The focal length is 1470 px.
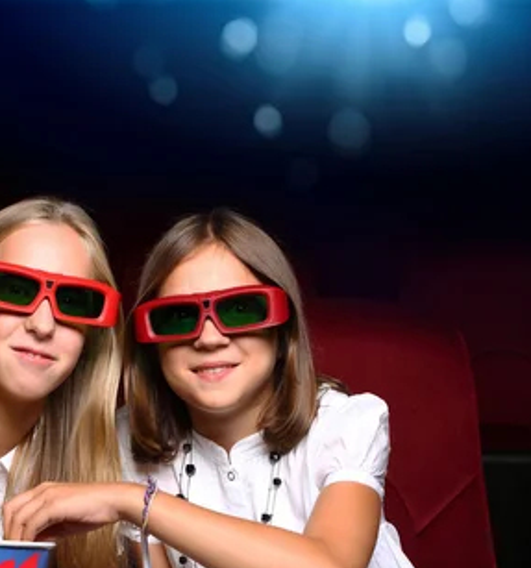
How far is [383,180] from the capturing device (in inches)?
137

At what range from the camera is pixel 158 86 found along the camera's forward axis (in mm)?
3424

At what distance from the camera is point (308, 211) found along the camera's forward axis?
341 cm

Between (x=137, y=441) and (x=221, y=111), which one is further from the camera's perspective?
(x=221, y=111)

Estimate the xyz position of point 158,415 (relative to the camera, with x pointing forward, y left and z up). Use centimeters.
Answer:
(164, 12, -15)

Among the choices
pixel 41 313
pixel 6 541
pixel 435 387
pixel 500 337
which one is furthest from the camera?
pixel 500 337

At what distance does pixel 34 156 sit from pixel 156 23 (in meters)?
0.41

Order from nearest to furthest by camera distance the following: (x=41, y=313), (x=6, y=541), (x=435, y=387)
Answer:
(x=6, y=541) < (x=41, y=313) < (x=435, y=387)

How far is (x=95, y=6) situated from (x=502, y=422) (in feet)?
4.41

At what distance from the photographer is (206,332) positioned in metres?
1.51

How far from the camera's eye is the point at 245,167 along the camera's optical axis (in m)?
3.41

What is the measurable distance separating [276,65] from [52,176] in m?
0.57

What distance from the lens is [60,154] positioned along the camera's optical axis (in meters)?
3.41

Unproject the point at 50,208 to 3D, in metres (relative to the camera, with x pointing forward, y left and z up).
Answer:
(1.59, 0.23, 0.08)

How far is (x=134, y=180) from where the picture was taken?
3.42m

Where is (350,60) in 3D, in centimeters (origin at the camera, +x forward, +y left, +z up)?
(342, -19, 51)

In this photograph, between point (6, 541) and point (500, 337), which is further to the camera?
point (500, 337)

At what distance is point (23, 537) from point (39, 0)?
232cm

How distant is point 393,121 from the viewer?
11.4ft

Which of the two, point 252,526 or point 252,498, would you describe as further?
point 252,498

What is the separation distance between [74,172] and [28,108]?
18 centimetres

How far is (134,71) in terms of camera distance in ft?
11.2

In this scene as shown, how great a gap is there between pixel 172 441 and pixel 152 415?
0.04 m
